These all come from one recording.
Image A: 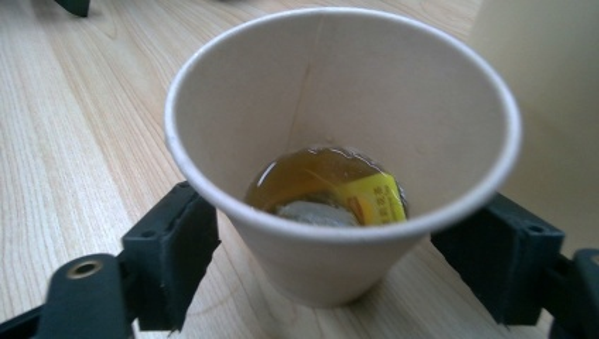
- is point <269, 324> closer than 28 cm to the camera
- Yep
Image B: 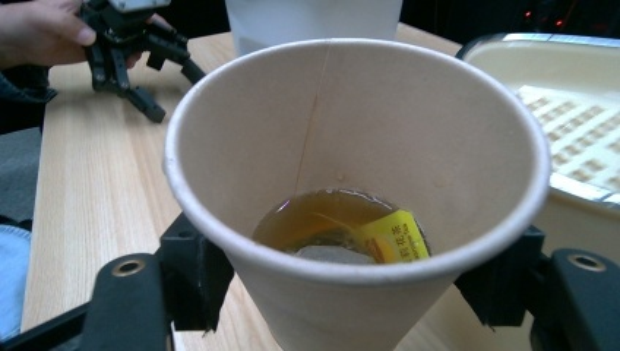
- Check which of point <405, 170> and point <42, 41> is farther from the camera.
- Point <42, 41>
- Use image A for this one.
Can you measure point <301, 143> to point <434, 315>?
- 8.1 cm
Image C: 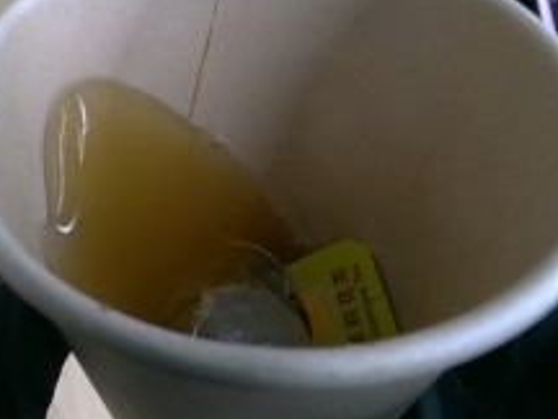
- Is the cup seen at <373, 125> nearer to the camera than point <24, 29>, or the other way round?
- Point <24, 29>
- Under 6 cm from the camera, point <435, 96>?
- Nope
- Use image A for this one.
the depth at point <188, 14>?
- 26.1 cm
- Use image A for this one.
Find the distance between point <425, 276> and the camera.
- 12.3 cm
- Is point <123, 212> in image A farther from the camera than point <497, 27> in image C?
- Yep
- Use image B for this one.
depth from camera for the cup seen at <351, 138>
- 11.6 cm
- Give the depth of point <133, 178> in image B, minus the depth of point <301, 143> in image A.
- 17.0 cm
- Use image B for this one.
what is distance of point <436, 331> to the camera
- 18.0 cm
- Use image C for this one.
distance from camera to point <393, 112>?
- 9.8 cm
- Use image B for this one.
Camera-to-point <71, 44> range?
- 34.5 cm
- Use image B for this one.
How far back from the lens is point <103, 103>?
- 38.9 cm
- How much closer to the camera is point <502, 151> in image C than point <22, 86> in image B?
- 29.5 cm
